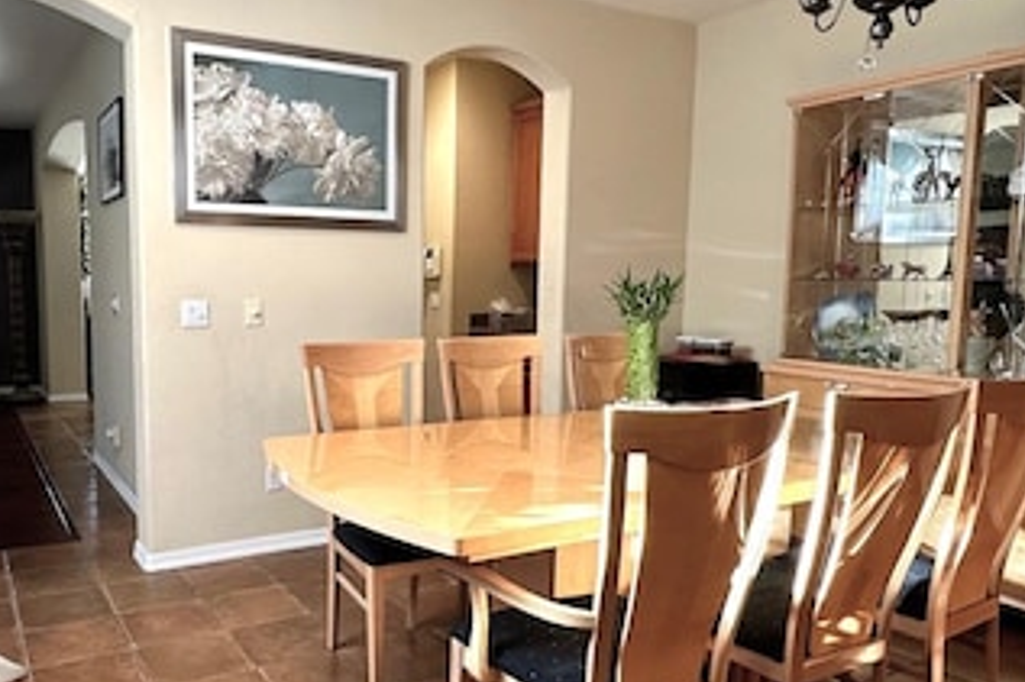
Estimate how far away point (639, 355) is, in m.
2.561
